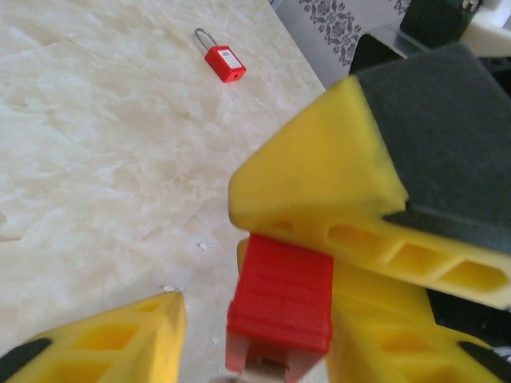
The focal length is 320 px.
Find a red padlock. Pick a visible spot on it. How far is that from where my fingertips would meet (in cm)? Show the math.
Where the fingertips would meet: at (252, 308), depth ≈ 9.4 cm
Red padlock: at (220, 57), depth ≈ 41.5 cm
Forward = object depth − fingertip depth = 41.5 − 9.4 = 32.1 cm
Right of the fingertips ≈ -4.0 cm
Down from the fingertips ≈ -21.5 cm
Total distance = √(forward² + right² + down²) = √(32.1² + (-4.0)² + (-21.5)²) = 38.8 cm
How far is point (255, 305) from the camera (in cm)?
6.2
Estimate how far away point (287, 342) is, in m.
0.06
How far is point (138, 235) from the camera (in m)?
0.25
